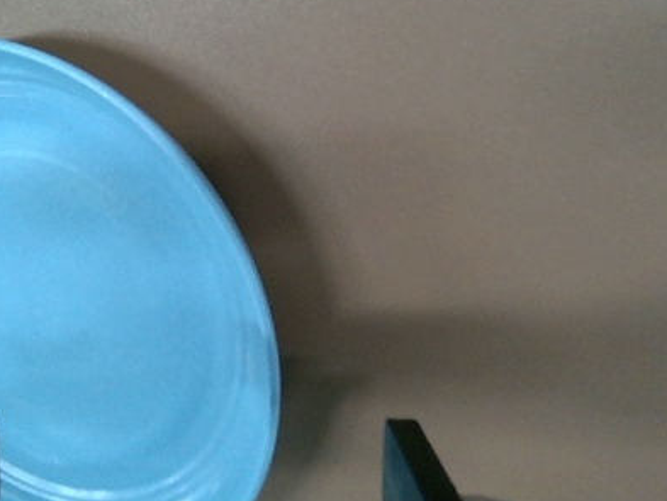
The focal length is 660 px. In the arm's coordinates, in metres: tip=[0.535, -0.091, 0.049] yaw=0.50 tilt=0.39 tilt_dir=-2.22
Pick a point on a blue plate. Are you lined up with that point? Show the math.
Blue plate: at (0, 243)
Where the gripper would land: (247, 359)
Error right in the image ≈ -0.094 m
Error up in the image ≈ 0.025 m
Image right, in the arm's axes = (cos(yaw), sin(yaw)) = (cos(0.50), sin(0.50)) = (0.878, 0.479)
Image up, in the arm's axes = (-sin(yaw), cos(yaw)) = (-0.479, 0.878)
Move = error right × image right + error up × image up = -0.094 × (0.878, 0.479) + 0.025 × (-0.479, 0.878) = (-0.095, -0.023) m
Goal = tip + move = (0.535, -0.091) + (-0.095, -0.023) = (0.440, -0.114) m
Length of the move = √((-0.095)² + (-0.023)²) = 0.098 m
Lined up (within 0.02 m)? 0.098 ≥ 0.02, so no
